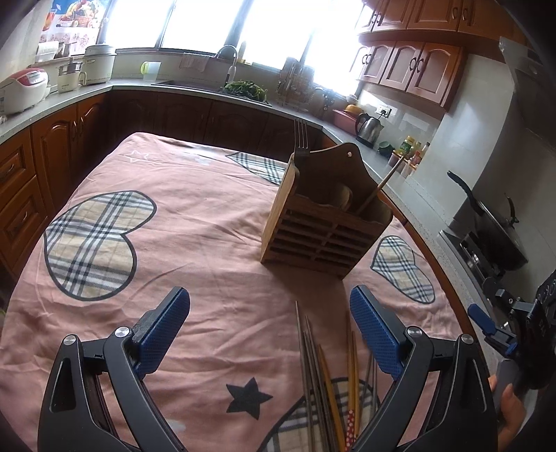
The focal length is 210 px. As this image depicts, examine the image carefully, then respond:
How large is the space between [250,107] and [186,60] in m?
0.825

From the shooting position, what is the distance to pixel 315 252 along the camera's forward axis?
0.284 meters

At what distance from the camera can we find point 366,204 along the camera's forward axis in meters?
0.285

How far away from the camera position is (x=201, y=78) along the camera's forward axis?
1.344 metres

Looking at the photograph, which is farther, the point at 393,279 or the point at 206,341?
the point at 393,279

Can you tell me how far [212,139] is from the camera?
1231mm

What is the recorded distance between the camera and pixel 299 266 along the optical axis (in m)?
0.304

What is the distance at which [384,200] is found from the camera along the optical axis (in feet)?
2.281

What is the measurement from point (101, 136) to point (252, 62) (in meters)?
1.293

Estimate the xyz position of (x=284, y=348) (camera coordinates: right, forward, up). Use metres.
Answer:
(0.019, 0.208, -0.131)

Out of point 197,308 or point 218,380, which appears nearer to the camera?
point 218,380

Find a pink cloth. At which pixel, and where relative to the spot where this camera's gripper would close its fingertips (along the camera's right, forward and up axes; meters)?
(195, 216), offset (-0.111, 0.186, 0.053)

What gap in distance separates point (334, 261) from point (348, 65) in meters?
1.969

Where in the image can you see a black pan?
(487,223)

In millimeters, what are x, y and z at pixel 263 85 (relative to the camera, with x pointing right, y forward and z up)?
(-29, 1459, 1156)

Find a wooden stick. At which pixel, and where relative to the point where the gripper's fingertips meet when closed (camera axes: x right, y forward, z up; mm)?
(381, 184), offset (168, 151, 99)

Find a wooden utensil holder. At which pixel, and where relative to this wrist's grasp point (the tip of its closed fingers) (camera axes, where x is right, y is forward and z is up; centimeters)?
[318,223], offset (6.1, 12.2, 4.1)

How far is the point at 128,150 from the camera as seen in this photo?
393mm

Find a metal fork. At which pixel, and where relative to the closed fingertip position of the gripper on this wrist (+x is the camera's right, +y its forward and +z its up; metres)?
[301,137], offset (0.214, 1.146, 0.611)

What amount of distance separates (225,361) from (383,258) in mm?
373

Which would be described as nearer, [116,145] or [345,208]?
[345,208]

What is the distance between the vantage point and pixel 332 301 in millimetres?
279
